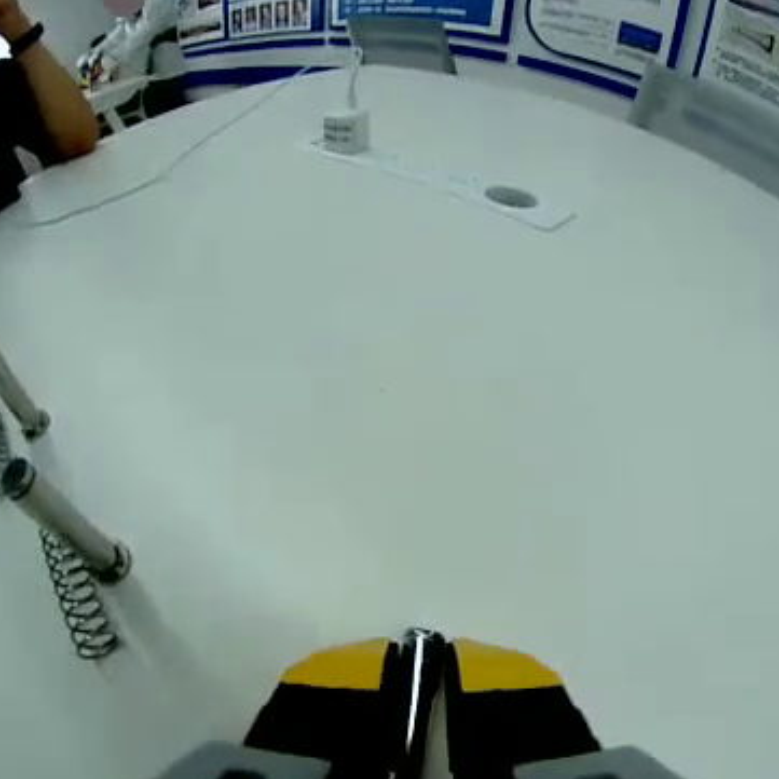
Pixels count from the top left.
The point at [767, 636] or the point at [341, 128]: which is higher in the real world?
The point at [341, 128].

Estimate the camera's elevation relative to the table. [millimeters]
134 mm.

